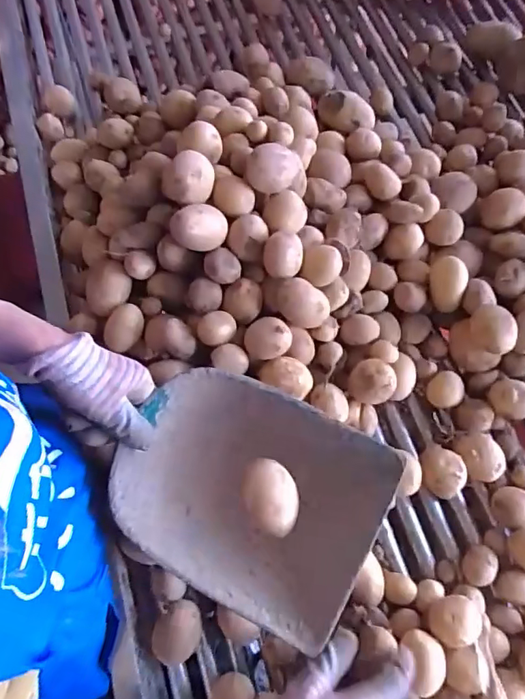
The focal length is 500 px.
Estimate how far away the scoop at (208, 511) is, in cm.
46.2
